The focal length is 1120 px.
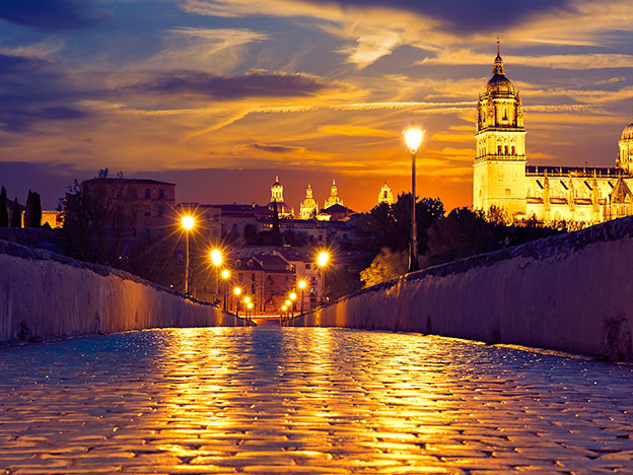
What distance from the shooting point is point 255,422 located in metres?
6.26

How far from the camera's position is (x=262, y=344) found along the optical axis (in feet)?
54.6

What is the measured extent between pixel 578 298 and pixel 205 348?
202 inches

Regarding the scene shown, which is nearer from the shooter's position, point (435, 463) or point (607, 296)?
point (435, 463)

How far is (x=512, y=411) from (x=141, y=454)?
261cm

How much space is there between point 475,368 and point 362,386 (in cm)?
226

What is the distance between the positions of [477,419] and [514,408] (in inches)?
25.8

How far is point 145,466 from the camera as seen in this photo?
4784mm

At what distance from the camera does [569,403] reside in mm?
7268

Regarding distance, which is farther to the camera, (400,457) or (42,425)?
(42,425)

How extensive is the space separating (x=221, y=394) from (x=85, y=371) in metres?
2.46

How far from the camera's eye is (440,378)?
9494mm

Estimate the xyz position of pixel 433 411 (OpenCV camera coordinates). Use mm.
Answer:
(717, 1065, 6841)

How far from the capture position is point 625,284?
11321 mm

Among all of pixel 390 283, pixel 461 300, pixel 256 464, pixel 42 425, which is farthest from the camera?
pixel 390 283

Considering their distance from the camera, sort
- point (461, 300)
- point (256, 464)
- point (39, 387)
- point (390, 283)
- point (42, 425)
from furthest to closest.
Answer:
point (390, 283)
point (461, 300)
point (39, 387)
point (42, 425)
point (256, 464)

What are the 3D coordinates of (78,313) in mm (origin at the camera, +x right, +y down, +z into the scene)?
(-3973, 1265, 19059)

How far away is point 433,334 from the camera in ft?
66.4

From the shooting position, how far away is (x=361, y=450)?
5247 millimetres

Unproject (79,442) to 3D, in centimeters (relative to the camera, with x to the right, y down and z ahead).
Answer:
(-114, 98, 547)

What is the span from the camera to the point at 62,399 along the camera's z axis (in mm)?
7508

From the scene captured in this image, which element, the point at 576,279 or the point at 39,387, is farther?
the point at 576,279

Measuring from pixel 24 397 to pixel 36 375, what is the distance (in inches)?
79.4
